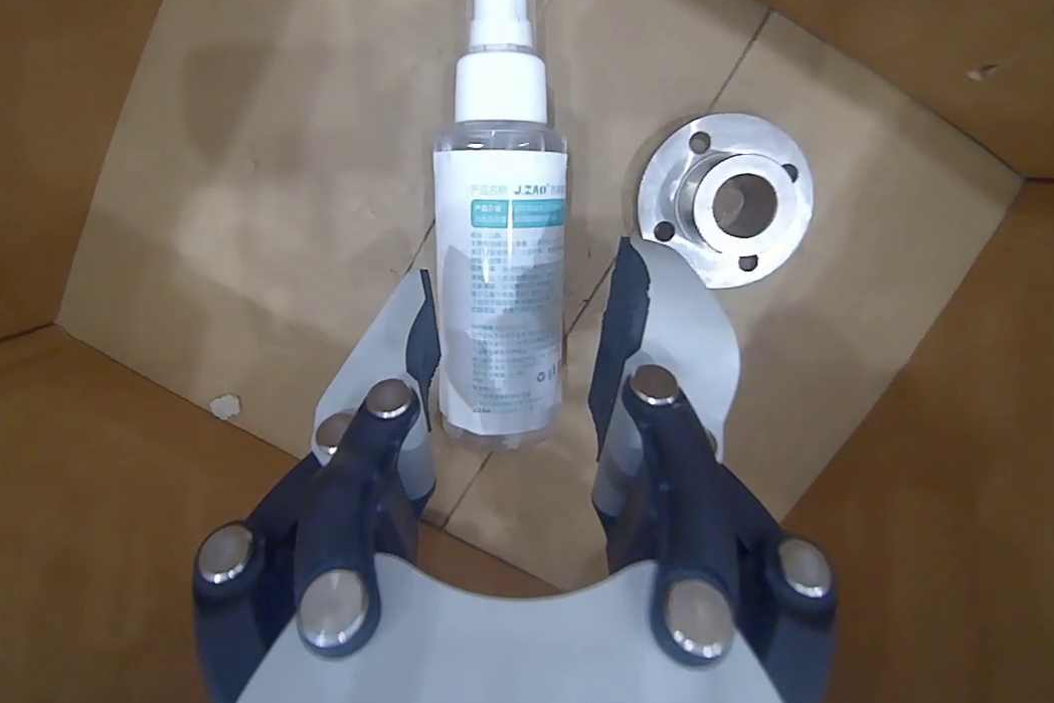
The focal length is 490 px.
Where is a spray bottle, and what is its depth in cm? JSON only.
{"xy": [498, 165], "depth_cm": 12.7}
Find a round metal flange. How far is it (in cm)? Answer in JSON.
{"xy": [743, 209], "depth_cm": 15.7}
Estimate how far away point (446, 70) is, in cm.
15.6
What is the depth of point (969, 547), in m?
0.119
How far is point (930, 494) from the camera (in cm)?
13.7
